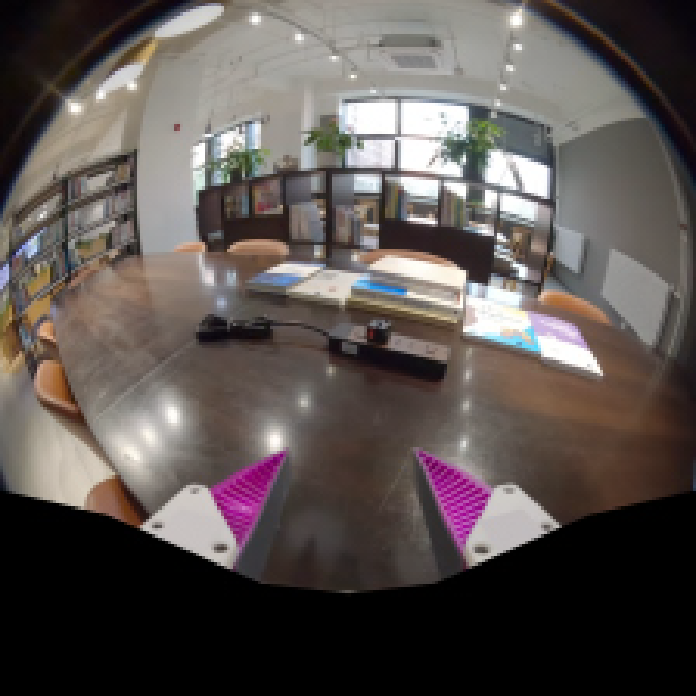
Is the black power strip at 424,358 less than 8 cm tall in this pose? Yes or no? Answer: yes
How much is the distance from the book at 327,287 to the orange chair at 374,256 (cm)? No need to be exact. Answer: 41 cm
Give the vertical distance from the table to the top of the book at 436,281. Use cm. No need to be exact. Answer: 9 cm
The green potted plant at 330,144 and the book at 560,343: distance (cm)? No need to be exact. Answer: 212 cm
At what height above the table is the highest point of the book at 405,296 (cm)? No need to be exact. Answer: 5 cm
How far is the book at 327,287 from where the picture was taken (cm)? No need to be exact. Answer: 74 cm
